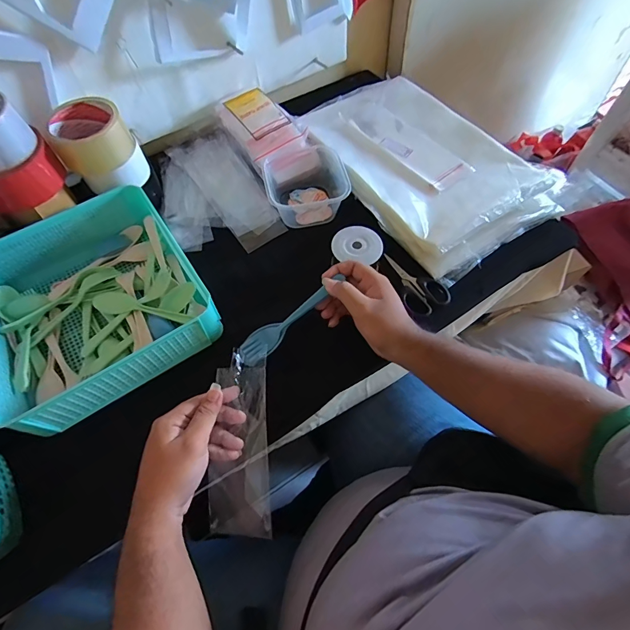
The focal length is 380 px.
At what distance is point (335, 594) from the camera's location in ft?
1.047

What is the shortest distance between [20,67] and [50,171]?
0.129 m

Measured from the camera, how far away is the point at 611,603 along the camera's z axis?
0.629ft

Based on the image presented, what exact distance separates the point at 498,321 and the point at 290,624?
2.749 feet

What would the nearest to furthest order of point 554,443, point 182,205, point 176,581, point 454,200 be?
point 176,581, point 554,443, point 454,200, point 182,205

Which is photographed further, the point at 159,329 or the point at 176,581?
the point at 159,329

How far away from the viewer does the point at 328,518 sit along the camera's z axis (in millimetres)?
430

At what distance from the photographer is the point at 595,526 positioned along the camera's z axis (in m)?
0.241

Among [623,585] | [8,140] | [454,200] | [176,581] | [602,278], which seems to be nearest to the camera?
[623,585]

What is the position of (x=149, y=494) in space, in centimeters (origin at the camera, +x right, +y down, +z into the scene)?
(-15.1, 16.5, 34.4)

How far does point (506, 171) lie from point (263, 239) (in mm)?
380

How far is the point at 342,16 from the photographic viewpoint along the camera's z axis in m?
0.646

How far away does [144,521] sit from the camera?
13.09 inches

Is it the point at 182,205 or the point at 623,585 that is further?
the point at 182,205

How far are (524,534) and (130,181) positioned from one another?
60.1 cm

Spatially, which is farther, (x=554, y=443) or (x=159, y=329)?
(x=159, y=329)

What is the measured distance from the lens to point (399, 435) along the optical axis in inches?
19.67

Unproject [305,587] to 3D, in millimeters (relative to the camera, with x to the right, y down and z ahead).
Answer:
(-9, 267, 368)

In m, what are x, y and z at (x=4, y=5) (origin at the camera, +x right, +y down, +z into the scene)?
(-0.349, -0.349, 0.423)

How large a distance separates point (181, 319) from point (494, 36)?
4.445 feet

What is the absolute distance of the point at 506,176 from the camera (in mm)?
562

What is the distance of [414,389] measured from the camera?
531mm

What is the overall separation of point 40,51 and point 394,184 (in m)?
0.486
